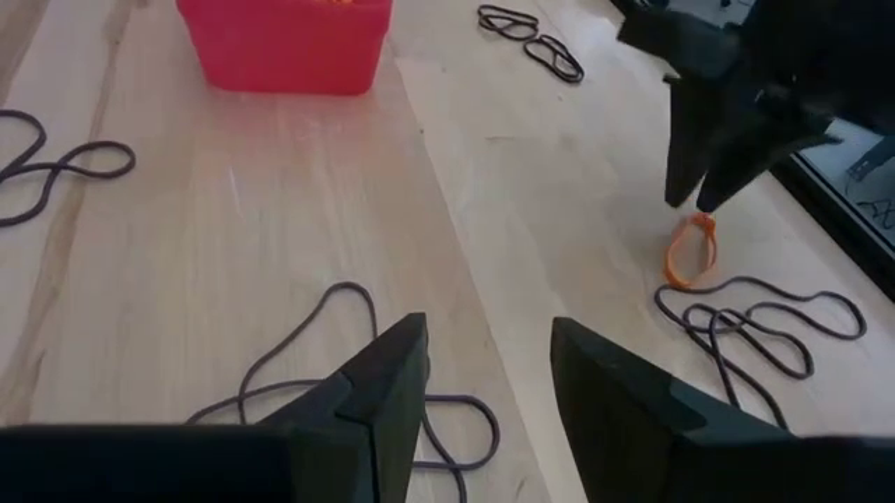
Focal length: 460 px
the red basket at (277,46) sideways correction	119 mm left
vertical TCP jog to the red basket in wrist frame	77 mm up
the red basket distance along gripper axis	210 mm
